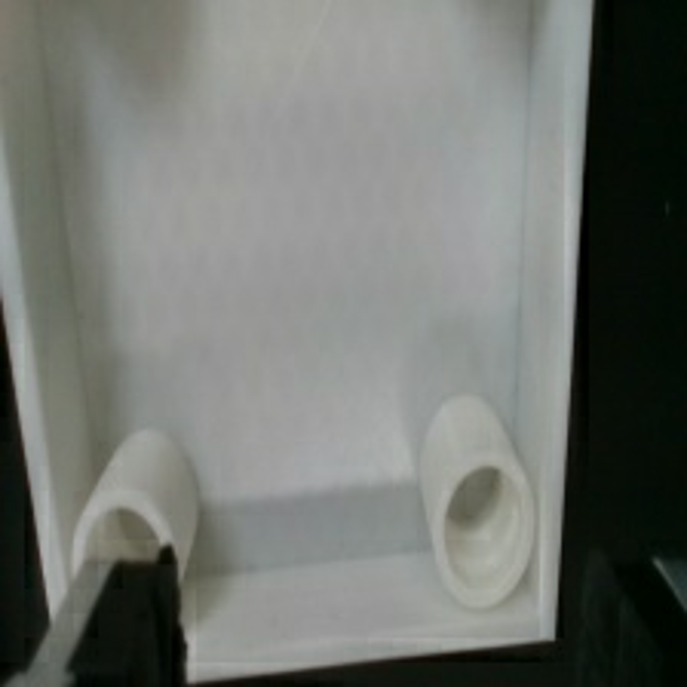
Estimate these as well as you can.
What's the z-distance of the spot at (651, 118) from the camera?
It's roughly 16.6cm from the lens.

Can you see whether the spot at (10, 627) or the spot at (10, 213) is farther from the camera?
The spot at (10, 627) lies farther out.

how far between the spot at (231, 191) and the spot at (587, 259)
About 12.5cm.

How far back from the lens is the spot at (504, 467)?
Roughly 15.5cm from the viewpoint.

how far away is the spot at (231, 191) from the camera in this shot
Around 16.0cm.

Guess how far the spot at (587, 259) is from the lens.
Somewhere near 17.3cm.

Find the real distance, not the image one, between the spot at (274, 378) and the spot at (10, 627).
I'd say 11.8cm.

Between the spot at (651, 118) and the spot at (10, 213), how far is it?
~20.0cm

